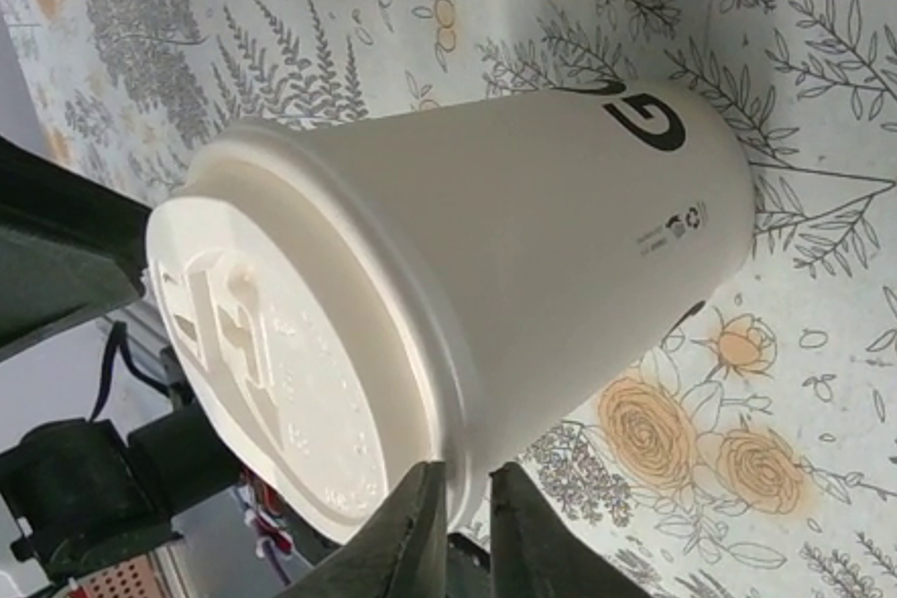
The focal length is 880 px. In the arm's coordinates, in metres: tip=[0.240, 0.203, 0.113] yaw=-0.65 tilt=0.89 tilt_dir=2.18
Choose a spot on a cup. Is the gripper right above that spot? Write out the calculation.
Cup: at (424, 267)
Going straight down, the gripper lands at: (825, 253)
Error right in the image ≈ -0.017 m
Error up in the image ≈ 0.030 m
Image right, in the arm's axes = (cos(yaw), sin(yaw)) = (cos(-0.65), sin(-0.65)) = (0.796, -0.605)
Image up, in the arm's axes = (-sin(yaw), cos(yaw)) = (0.605, 0.796)
Move = error right × image right + error up × image up = -0.017 × (0.796, -0.605) + 0.030 × (0.605, 0.796) = (0.005, 0.034) m
New position = tip + move = (0.240, 0.203) + (0.005, 0.034) = (0.245, 0.237) m
Distance to move = √(0.005² + 0.034²) = 0.034 m
Lined up (within 0.02 m)? 0.034 ≥ 0.02, so no
